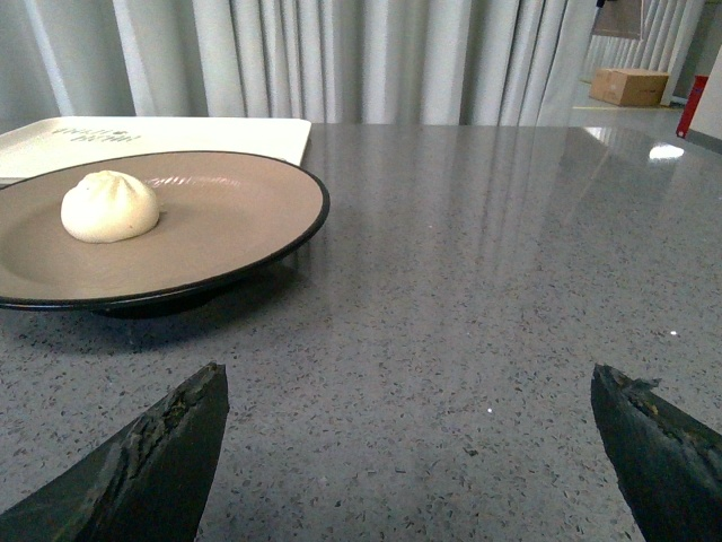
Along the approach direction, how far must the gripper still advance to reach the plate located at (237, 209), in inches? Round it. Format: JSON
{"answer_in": 9}
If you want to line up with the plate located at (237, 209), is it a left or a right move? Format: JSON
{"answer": "left"}
